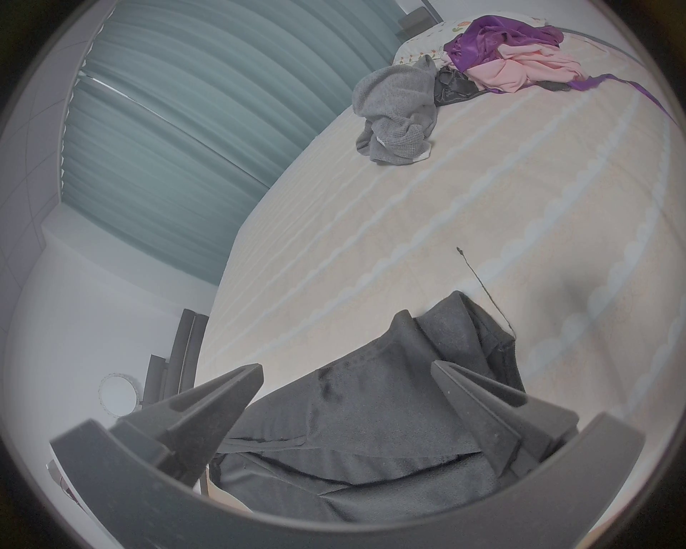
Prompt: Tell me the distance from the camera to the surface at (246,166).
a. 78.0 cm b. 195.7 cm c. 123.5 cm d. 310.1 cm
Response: c.

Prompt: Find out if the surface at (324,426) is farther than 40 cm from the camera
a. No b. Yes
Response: a.

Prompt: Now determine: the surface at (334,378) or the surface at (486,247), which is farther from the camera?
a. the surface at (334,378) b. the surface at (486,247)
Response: a.

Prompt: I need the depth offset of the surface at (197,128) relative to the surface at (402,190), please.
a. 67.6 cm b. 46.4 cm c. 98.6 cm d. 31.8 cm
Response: a.

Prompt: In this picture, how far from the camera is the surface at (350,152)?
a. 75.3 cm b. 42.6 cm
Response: b.

